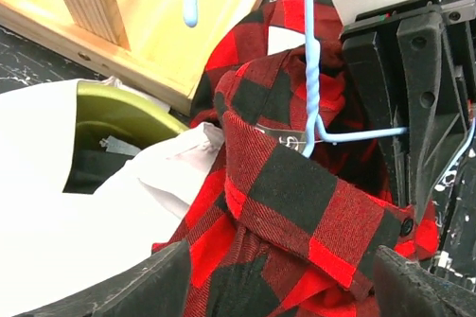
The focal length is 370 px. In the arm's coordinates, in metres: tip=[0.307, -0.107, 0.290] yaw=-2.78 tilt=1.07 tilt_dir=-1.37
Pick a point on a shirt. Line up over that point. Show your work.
Shirt: pixel (284, 229)
Spot straight below the gripper: (263, 258)
Error right in the image ≈ 0.008 m
Error up in the image ≈ 0.014 m
Image right, in the arm's axes = (cos(yaw), sin(yaw)) = (cos(-2.78), sin(-2.78)) = (-0.935, -0.354)
Image up, in the arm's axes = (-sin(yaw), cos(yaw)) = (0.354, -0.935)
Move = error right * image right + error up * image up = 0.008 * (-0.935, -0.354) + 0.014 * (0.354, -0.935) = (-0.003, -0.016) m
New position = tip + move = (0.307, -0.107) + (-0.003, -0.016) = (0.304, -0.123) m
Distance to move = sqrt((-0.003)^2 + (-0.016)^2) = 0.016 m
Already lined up (within 0.02 m)? 0.016 < 0.02, so yes
